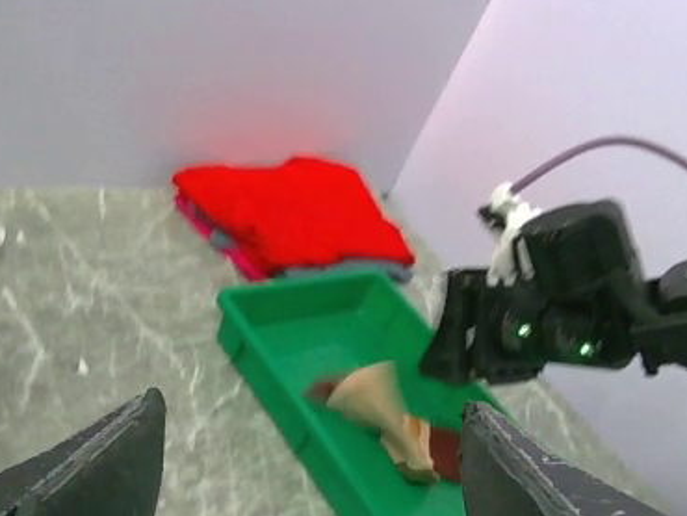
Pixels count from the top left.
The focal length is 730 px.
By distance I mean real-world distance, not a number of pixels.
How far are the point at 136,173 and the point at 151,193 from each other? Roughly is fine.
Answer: 3 cm
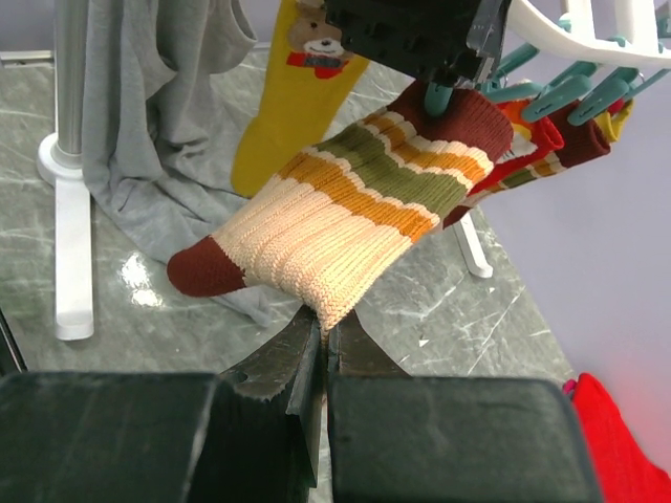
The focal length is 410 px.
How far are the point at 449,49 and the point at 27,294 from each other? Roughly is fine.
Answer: 42 cm
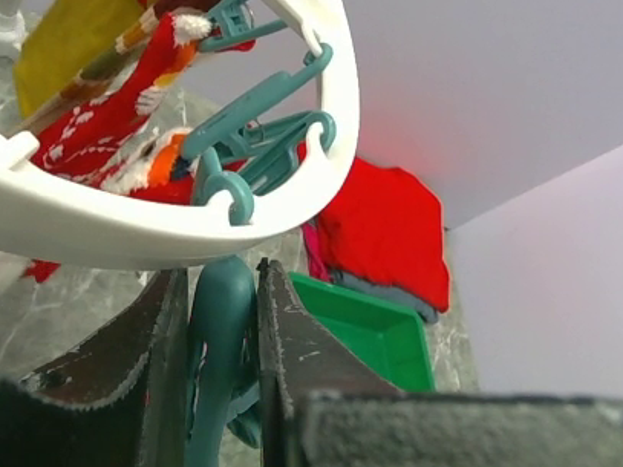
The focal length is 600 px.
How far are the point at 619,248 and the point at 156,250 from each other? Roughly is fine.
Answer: 94 cm
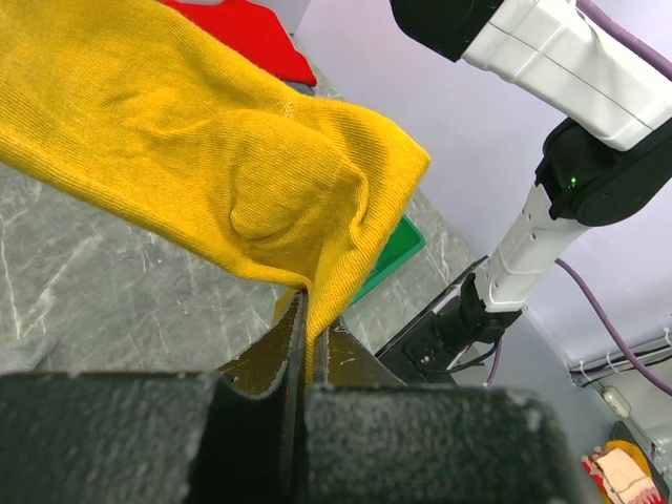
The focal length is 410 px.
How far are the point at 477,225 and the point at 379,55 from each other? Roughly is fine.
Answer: 42 cm
